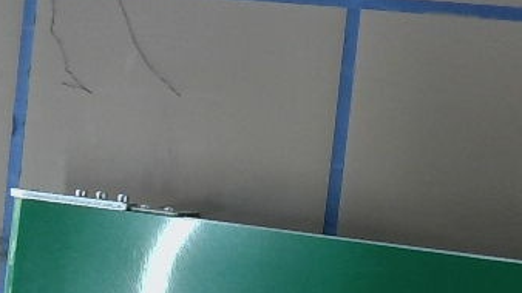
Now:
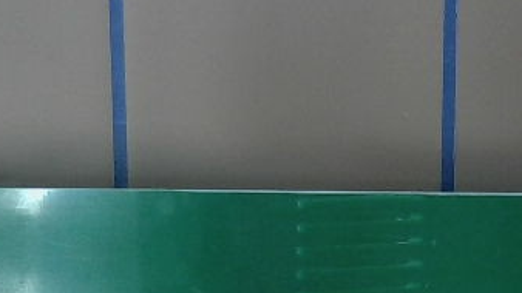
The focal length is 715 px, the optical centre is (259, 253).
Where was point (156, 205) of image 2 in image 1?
[375, 259]
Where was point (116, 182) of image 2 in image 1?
[325, 225]
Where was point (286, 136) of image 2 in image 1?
[507, 198]
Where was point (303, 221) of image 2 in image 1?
out of view
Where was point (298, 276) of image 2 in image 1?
out of view
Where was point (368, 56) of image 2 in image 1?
out of view
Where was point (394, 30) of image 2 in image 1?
out of view
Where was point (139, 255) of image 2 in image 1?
out of view
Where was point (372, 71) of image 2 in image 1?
out of view
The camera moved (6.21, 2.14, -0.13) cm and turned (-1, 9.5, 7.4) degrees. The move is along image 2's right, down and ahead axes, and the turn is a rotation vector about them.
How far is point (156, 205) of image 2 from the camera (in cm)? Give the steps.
Match in image 1: (375, 259)
Lens distortion: small
Corrected for the turn = (375, 259) rotated by (1, -9.5, -7.4) degrees = (255, 239)
Parallax in x = 255 - 156 = 99 px
Pixels from centre = 255 - 259 = -4 px
Depth = (focal length · move right - pixels from centre · move ahead) / parallax = (715 · 6.21 - (-4) · (-0.13)) / 99 = (4440.15 - 0.52) / 99 = 4439.63 / 99 = 44.8 cm
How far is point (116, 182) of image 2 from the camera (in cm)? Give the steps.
Match in image 1: (325, 225)
Lens distortion: small
Corrected for the turn = (325, 225) rotated by (1, -9.5, -7.4) degrees = (202, 212)
Parallax in x = 202 - 116 = 86 px
Pixels from centre = 202 - 259 = -57 px
Depth = (focal length · move right - pixels from centre · move ahead) / parallax = (715 · 6.21 - (-57) · (-0.13)) / 86 = (4440.15 - 7.41) / 86 = 4432.74 / 86 = 51.5 cm
